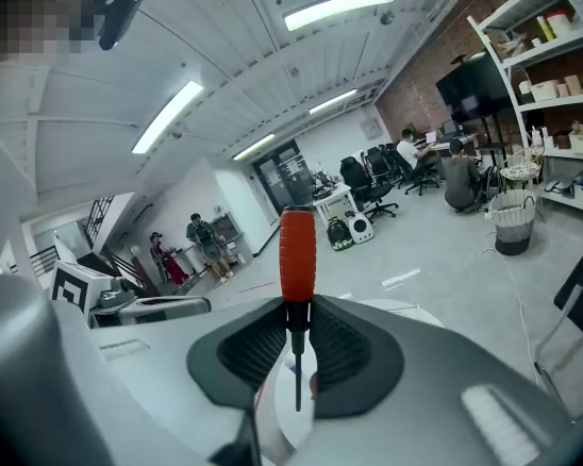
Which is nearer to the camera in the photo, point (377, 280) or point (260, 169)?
point (377, 280)

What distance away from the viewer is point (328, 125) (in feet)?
14.193

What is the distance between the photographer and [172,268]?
12.433ft

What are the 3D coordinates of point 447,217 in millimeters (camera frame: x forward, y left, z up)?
(1521, -1951, 152)

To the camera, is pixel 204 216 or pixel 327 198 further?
pixel 204 216

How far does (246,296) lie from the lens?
8.200 ft

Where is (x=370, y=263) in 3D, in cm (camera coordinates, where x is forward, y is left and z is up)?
(174.9, -91.5, -36.5)

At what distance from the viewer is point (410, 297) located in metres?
1.092

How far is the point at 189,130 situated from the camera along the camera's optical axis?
2.274 meters

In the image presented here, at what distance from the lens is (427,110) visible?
211.4 centimetres

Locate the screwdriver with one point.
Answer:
(297, 253)

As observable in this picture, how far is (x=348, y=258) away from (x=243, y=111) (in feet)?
10.620

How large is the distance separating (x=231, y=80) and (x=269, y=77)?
26.89 inches

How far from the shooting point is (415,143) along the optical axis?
2486mm

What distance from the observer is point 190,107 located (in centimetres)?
177.6

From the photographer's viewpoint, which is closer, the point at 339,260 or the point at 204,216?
the point at 339,260

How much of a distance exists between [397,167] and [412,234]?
2.283 metres

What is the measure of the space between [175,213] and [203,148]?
1.976m
